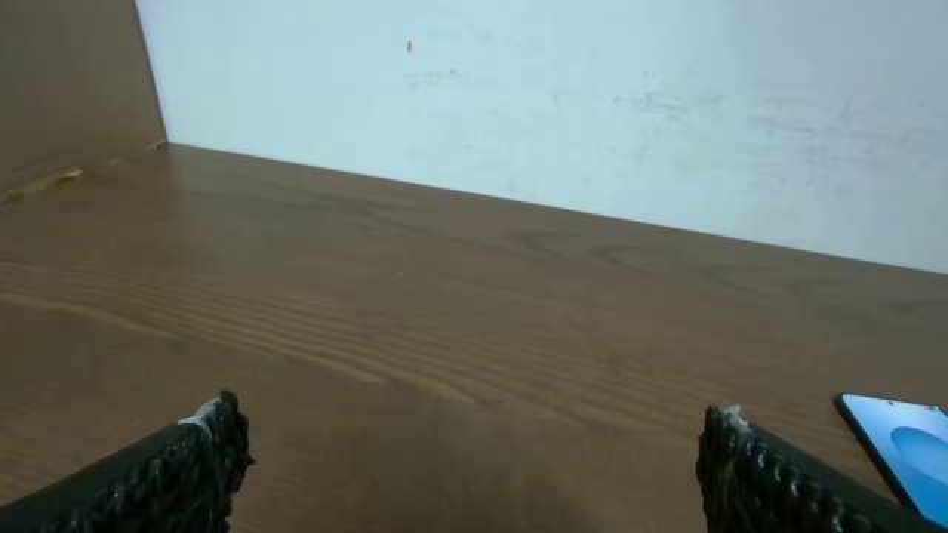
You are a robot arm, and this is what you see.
Find the left/right offset of the phone at (x=899, y=428) relative to the tips of the gripper. Give it in cm.
Answer: right by 29.4
Distance of the phone at (x=899, y=428) from the lens in cm? Digits only.
Answer: 33.1
